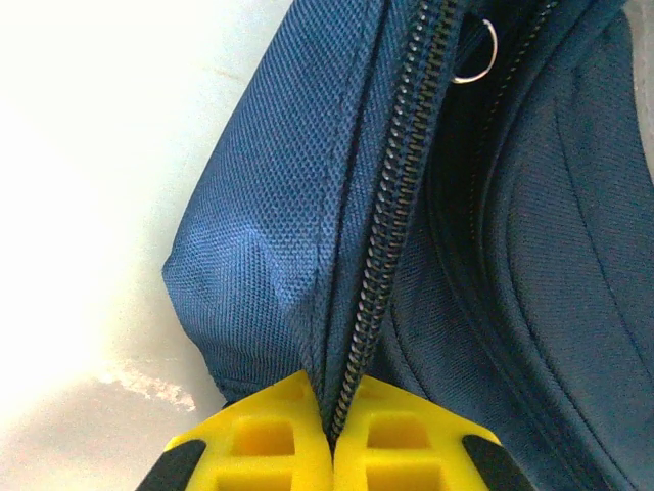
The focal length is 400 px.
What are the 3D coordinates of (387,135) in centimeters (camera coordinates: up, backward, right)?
(1.7, -6.4, 1.0)

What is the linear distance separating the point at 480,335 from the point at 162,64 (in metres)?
0.122

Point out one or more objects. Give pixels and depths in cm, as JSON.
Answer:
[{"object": "black zip teeth", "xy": [393, 205], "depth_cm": 6.5}]

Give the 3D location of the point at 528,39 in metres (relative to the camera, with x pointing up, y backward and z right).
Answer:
(0.058, -0.111, 0.056)

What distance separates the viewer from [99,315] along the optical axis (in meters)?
0.104

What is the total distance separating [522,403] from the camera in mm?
145

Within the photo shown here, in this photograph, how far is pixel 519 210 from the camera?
0.122m

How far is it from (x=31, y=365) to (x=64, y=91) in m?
0.067

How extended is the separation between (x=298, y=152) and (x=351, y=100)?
0.012 meters

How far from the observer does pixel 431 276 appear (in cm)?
12.4

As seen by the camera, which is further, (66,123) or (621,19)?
(621,19)

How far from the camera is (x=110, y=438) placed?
117 millimetres

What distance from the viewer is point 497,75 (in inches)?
4.53

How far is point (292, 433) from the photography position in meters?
0.070

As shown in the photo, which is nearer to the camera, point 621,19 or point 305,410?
point 305,410

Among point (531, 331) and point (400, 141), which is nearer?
point (400, 141)

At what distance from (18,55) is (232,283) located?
0.064m

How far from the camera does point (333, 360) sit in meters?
0.071
